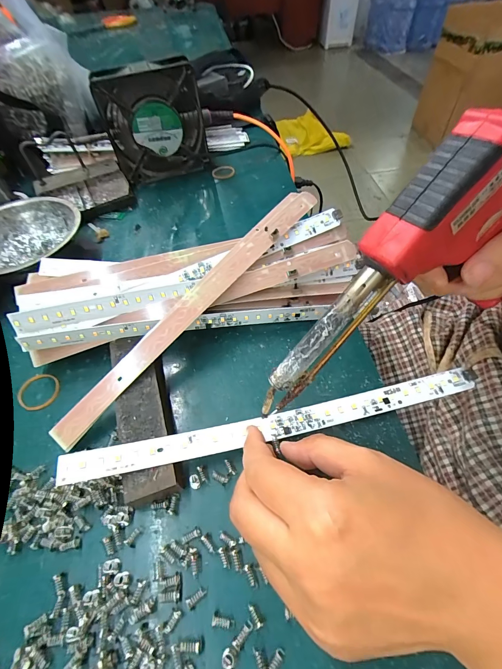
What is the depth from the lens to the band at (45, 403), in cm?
25.7
